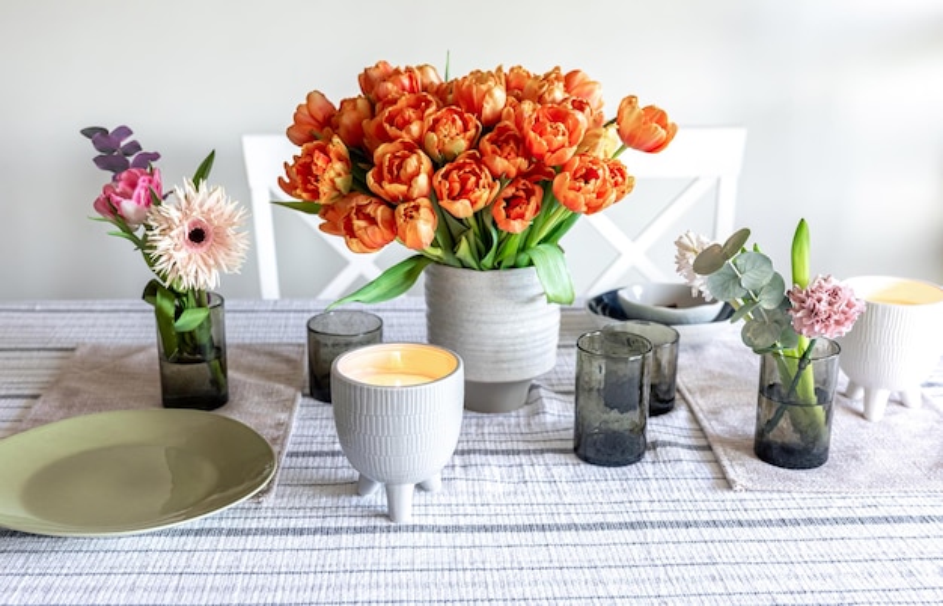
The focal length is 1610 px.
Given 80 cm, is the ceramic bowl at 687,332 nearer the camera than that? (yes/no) No
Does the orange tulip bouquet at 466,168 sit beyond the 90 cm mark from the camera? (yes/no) Yes
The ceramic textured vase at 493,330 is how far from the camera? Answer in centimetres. 168.8 cm
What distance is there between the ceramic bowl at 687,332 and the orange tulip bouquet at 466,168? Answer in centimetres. 45.6 cm
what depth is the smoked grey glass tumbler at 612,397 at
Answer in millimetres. 1604 mm
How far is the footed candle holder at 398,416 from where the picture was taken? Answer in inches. 57.8 in
